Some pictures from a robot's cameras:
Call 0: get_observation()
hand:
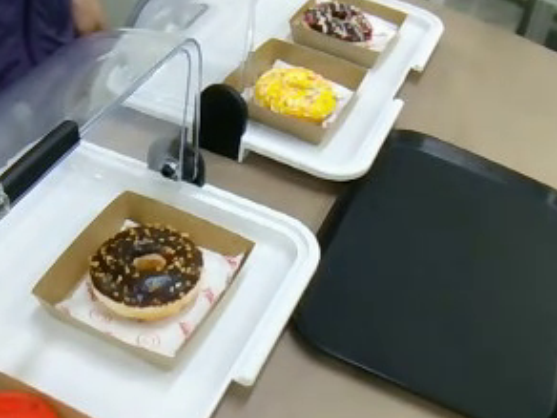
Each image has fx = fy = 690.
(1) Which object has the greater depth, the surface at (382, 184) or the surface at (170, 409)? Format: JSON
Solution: {"value": "surface at (382, 184)"}
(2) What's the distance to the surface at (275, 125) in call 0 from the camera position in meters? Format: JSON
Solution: {"value_m": 0.747}
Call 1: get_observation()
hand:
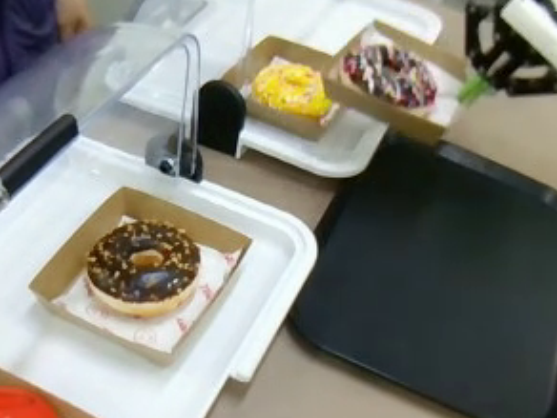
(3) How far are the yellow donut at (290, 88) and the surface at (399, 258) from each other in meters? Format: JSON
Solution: {"value_m": 0.234}
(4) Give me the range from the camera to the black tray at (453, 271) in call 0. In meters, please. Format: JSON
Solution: {"value_m": 0.647}
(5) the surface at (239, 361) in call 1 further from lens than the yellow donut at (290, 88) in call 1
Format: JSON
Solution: {"value": false}
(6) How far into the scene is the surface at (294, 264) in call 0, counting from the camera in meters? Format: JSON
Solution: {"value_m": 0.590}
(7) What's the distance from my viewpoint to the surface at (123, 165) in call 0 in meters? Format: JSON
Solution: {"value_m": 0.655}
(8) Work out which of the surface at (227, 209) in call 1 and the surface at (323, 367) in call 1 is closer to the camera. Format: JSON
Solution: {"value": "surface at (323, 367) in call 1"}
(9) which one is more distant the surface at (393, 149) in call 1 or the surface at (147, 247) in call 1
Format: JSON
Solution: {"value": "surface at (393, 149) in call 1"}
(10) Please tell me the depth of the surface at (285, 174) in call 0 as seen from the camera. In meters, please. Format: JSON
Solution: {"value_m": 0.711}
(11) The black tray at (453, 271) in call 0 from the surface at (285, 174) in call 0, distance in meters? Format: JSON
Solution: {"value_m": 0.196}
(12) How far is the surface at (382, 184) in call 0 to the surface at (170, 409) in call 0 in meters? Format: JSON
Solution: {"value_m": 0.350}
